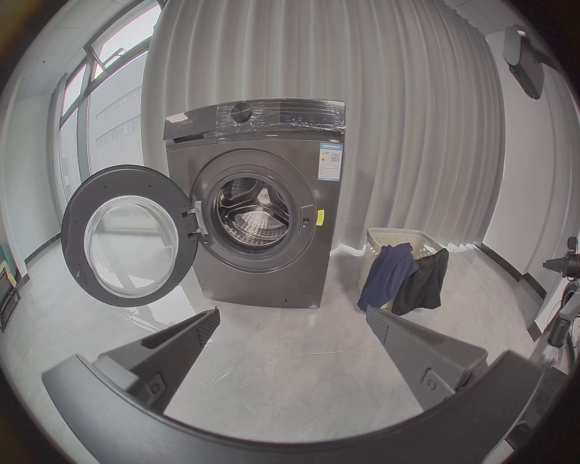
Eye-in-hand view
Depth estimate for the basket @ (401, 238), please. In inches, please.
approx. 30 inches
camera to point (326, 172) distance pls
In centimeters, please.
approx. 44 centimeters
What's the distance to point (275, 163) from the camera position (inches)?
approx. 17 inches
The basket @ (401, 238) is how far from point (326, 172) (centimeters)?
approx. 65 centimeters
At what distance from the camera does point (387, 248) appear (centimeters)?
approx. 55 centimeters
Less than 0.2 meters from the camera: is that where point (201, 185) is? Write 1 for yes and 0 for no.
0
